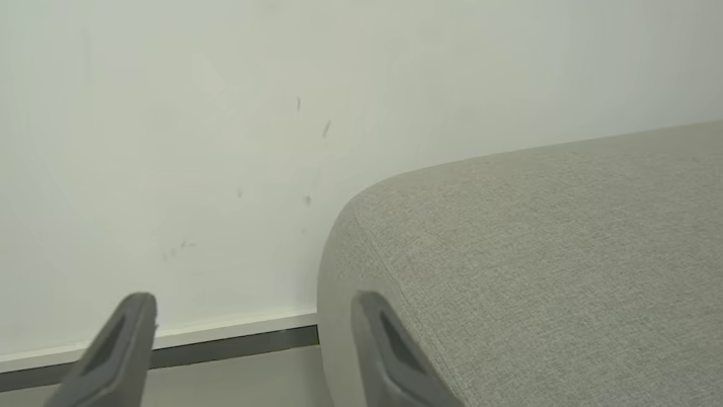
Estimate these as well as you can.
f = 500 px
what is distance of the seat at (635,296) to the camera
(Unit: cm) 30.7 centimetres.
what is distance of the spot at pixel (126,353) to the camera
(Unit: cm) 7.8 centimetres.
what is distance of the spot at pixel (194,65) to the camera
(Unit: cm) 57.6 centimetres.
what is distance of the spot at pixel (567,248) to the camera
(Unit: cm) 35.6 centimetres.
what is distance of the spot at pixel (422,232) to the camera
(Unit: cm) 41.6 centimetres.
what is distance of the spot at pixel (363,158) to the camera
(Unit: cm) 67.2 centimetres.
